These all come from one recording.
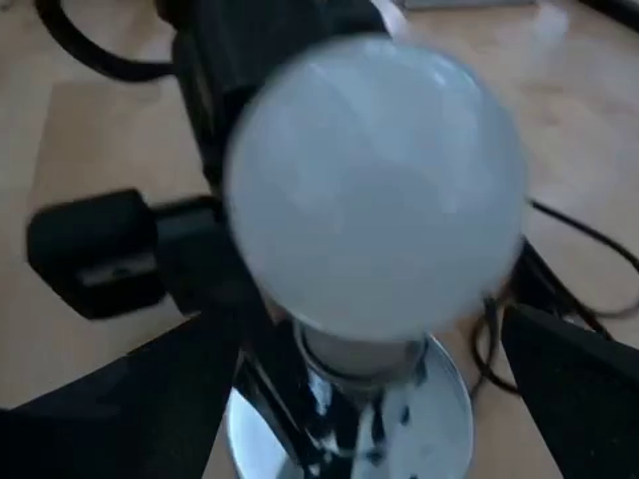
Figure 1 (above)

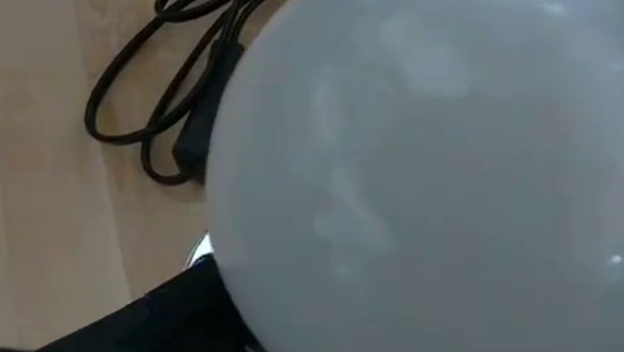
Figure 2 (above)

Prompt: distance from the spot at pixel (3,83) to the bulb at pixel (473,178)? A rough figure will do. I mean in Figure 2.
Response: 23 cm

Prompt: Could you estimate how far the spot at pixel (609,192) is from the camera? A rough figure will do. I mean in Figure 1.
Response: 30 cm

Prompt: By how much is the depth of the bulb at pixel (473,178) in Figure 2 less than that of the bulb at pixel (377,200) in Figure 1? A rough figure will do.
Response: 2 cm

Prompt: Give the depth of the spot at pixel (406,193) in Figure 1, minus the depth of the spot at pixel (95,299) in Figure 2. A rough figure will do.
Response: -11 cm

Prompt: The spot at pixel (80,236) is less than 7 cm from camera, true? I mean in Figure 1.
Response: no

